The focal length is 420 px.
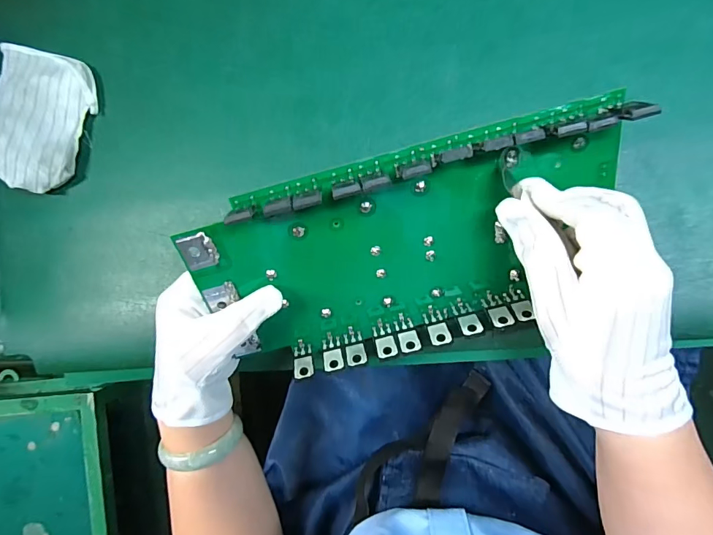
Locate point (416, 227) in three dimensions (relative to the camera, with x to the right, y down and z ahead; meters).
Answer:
(0.040, -0.027, 0.288)

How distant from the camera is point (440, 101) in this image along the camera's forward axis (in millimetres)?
351

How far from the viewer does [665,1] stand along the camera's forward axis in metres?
0.33

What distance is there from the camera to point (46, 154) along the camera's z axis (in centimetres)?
35.5

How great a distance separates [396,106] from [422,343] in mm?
196

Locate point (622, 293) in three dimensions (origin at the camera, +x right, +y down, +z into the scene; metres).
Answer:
(0.139, 0.014, 0.227)

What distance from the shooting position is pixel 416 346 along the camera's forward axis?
30.7 centimetres

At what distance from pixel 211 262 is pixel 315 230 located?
0.07 meters

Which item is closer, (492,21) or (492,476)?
(492,21)

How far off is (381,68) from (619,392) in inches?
11.52

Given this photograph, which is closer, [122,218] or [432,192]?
[432,192]

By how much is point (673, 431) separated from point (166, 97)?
448 millimetres

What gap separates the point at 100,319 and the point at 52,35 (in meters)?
0.26

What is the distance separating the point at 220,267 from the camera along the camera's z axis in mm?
282

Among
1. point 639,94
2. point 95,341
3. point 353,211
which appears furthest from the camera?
point 95,341

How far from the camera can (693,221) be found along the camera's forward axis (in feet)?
1.06

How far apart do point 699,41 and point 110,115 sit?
0.49 m

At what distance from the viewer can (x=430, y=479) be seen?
15.12 inches

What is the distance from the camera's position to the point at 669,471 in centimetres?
25.5

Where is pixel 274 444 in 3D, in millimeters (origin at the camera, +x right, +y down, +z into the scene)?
(-101, 216, 511)

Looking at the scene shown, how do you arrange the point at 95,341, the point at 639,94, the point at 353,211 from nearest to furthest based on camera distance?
the point at 353,211, the point at 639,94, the point at 95,341

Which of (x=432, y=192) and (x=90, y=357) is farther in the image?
(x=90, y=357)

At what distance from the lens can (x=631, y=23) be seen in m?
0.34
